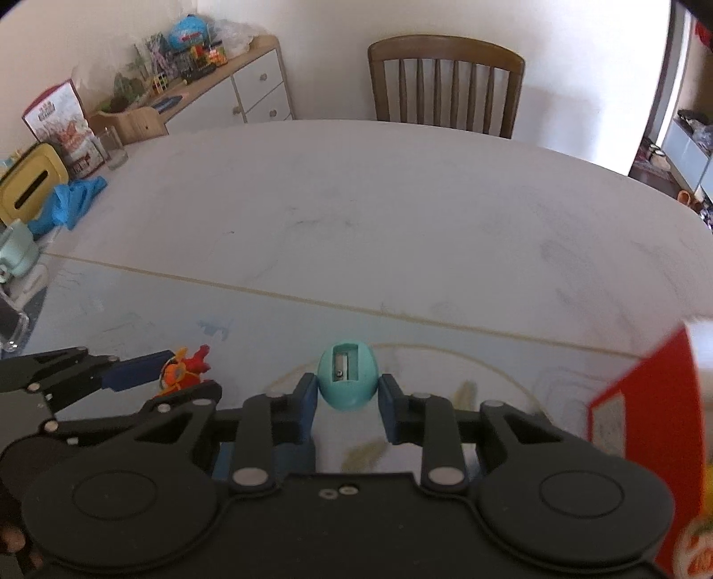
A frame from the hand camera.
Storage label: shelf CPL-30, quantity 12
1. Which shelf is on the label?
CPL-30
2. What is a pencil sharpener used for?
Putting a point on pencils
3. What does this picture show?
A black gripper holds a small teal pencil sharpener over a large table, with a wooden chair and a cabinet in the background.
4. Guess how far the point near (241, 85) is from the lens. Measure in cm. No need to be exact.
72 centimeters.
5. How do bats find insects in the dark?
Many bats use echolocation, listening for the echoes of their own calls.
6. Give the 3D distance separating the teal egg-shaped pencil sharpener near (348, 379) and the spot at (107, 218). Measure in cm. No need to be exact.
46 centimeters.
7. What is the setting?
It is an indoor room with a large, pale table.
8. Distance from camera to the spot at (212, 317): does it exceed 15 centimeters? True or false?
True.
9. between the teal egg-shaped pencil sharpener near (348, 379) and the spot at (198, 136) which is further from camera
The spot at (198, 136).
